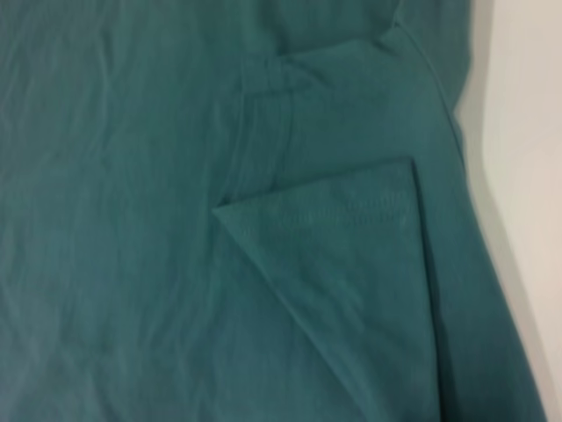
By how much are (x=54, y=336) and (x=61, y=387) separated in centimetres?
2.9

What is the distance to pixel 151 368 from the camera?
10.67 inches

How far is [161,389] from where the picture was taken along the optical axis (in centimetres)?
26.6

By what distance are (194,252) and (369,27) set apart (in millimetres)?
140

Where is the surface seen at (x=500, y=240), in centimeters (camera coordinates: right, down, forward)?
(8.4, 1.1, 21.0)

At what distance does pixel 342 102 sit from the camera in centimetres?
25.1

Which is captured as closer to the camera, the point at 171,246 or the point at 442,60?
the point at 442,60

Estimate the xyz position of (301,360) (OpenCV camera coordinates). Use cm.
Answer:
(0.7, 6.6, 23.6)

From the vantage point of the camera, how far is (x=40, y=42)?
14.30 inches

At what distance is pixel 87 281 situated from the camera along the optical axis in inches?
11.91

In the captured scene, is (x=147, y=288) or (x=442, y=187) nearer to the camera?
(x=442, y=187)

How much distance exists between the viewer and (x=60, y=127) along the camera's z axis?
33.7 centimetres

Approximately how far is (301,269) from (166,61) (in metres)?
0.150

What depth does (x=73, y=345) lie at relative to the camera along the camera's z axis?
29.7 cm

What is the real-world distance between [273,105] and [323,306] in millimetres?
103

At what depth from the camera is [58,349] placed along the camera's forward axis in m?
0.302

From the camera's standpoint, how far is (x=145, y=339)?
0.276 m

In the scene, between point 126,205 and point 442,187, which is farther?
point 126,205

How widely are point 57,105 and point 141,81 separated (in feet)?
0.225

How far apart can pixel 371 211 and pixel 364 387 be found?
0.074 meters

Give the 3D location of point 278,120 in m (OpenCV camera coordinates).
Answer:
(-0.004, -0.046, 0.264)
